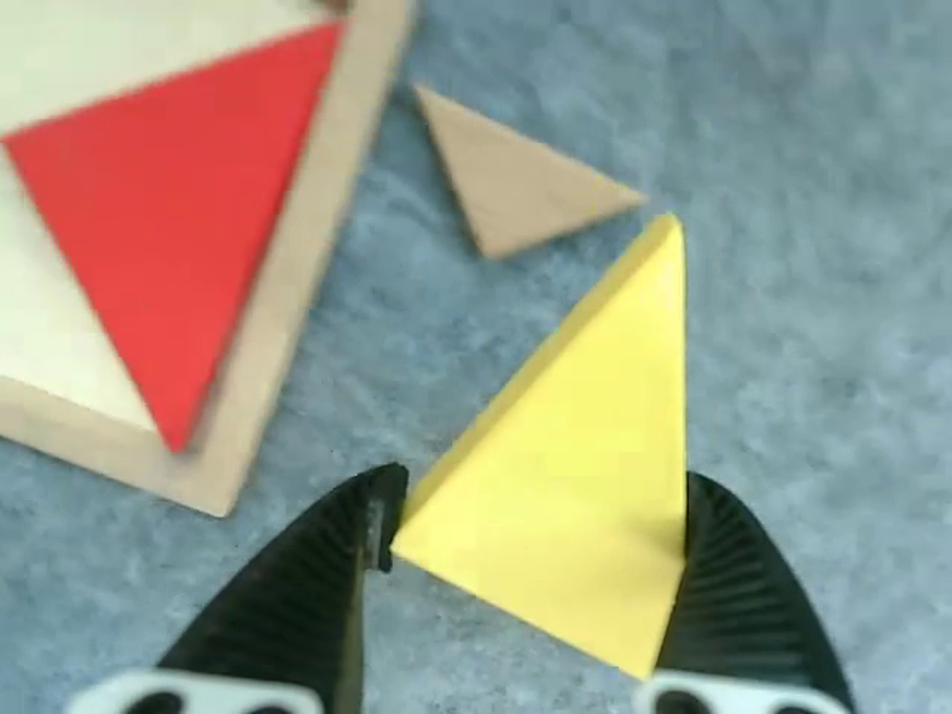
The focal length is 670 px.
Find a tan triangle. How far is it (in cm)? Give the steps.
Pixel: (513, 185)
Edges: (476, 247), (530, 137)
Apparent size = sqrt((530 - 476)^2 + (247 - 137)^2) = 123 px
Real size ≈ 2.3 cm
Distance from the camera = focal length * real size / apparent size = 670 * 2.3 / 123 = 12.5 cm
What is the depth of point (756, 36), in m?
0.120
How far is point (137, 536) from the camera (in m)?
0.166
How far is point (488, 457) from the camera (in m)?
0.105
